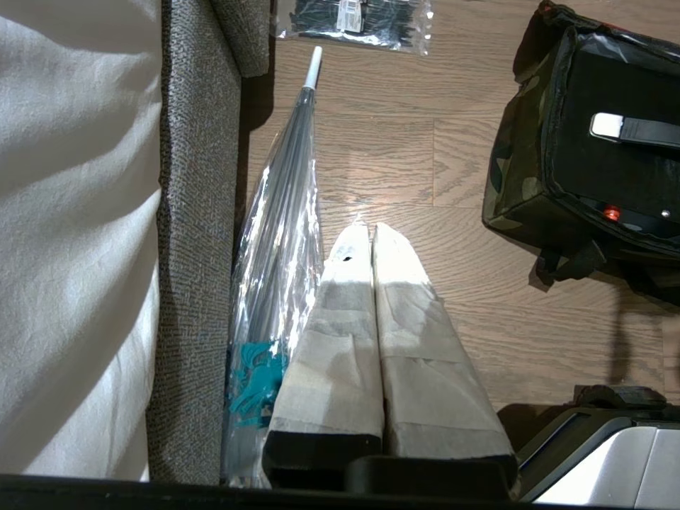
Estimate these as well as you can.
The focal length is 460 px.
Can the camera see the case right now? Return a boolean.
True
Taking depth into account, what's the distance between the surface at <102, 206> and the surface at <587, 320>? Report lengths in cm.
~61.7 cm
